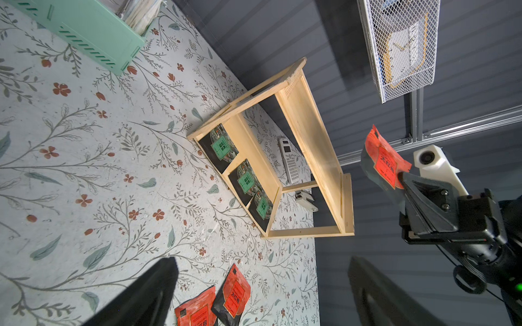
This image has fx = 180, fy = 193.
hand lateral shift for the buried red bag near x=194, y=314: 0.108m to the left
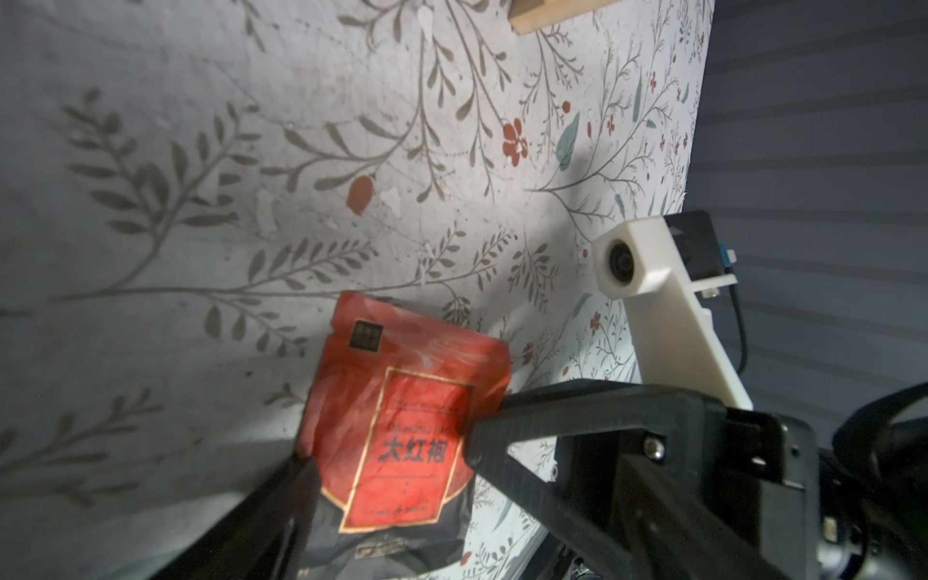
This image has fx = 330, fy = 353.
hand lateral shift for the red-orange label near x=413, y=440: 0.019m to the left
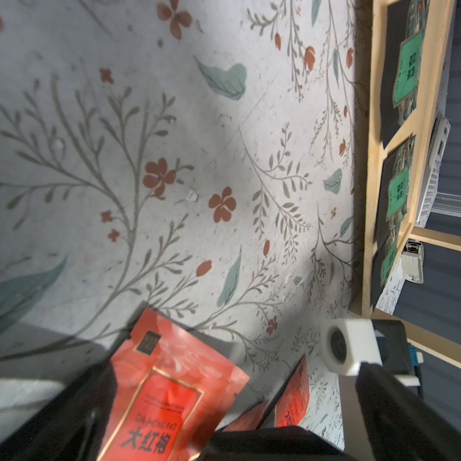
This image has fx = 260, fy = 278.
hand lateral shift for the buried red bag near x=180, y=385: 0.025m to the left
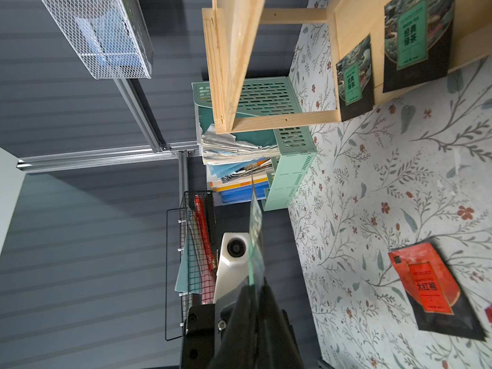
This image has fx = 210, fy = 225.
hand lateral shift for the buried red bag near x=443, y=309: 0.206m to the right
